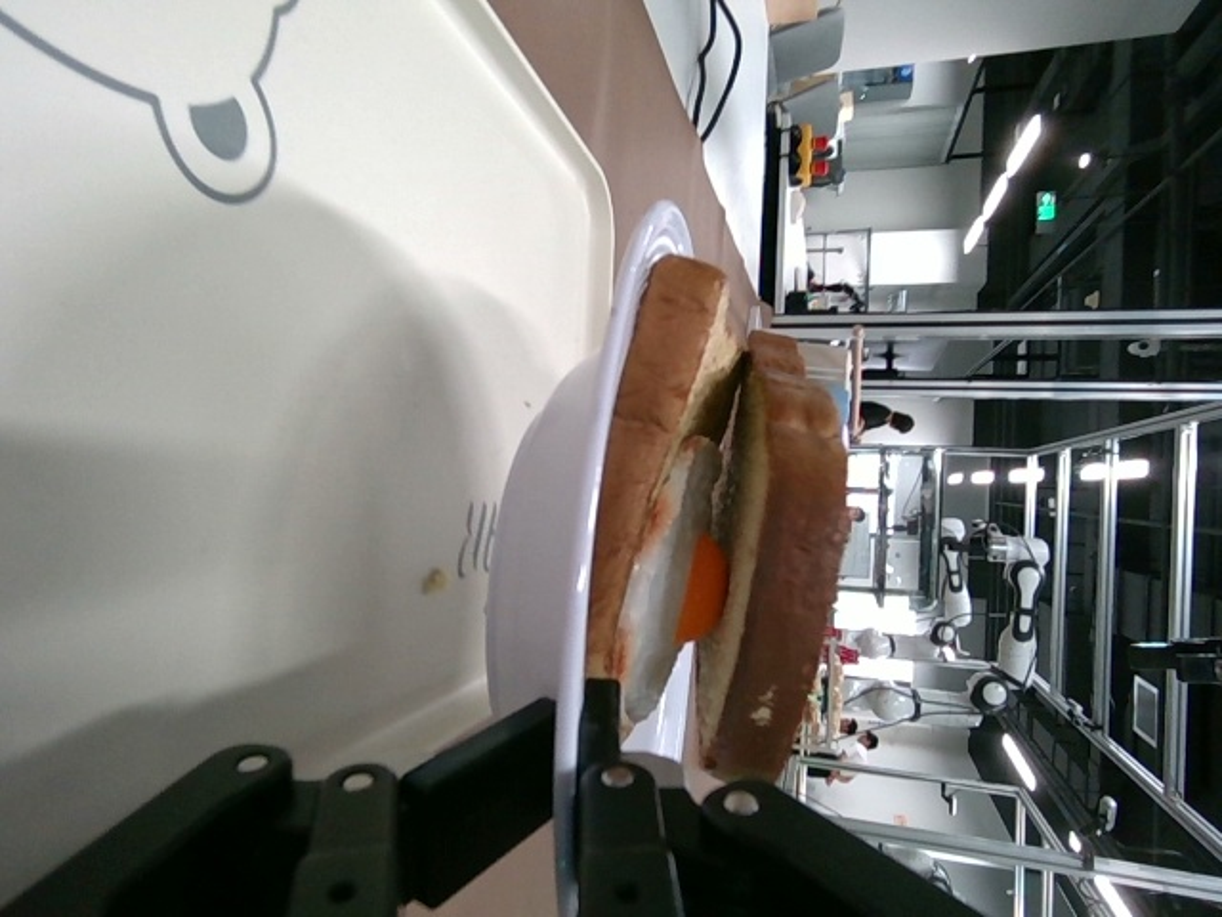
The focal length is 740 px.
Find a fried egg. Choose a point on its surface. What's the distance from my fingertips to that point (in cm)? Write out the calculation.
Where the fingertips would meet: at (570, 746), depth ≈ 16.4 cm
Fried egg: at (659, 574), depth ≈ 17.4 cm
Forward = object depth - fingertip depth = 17.4 - 16.4 = 1.0 cm
Right of the fingertips ≈ 2.0 cm
Down from the fingertips ≈ -3.7 cm
Distance = √(forward² + right² + down²) = √(1.0² + 2.0² + (-3.7)²) = 4.3 cm
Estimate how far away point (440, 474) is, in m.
0.272
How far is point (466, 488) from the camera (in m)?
0.292
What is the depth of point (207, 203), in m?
0.167
